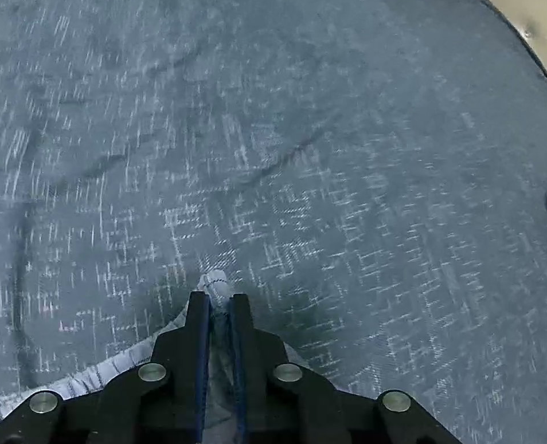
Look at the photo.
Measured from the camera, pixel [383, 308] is 196 mm away.
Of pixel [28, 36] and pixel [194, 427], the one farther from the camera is pixel [28, 36].
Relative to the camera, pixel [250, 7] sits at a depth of 313 mm.
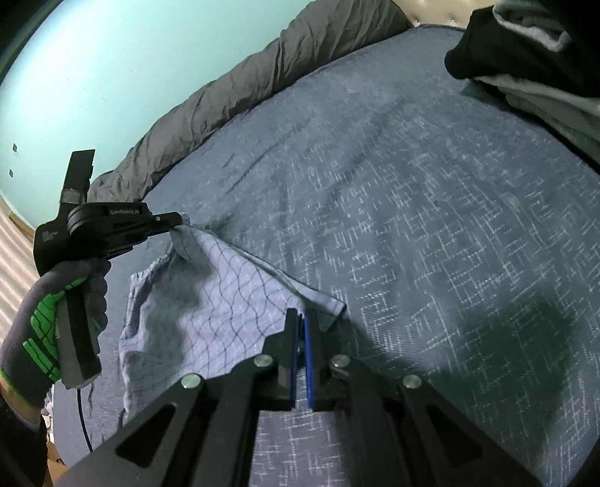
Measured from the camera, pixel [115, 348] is 278 mm away.
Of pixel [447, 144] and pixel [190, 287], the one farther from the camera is pixel [190, 287].
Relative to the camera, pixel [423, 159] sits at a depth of 172 mm.
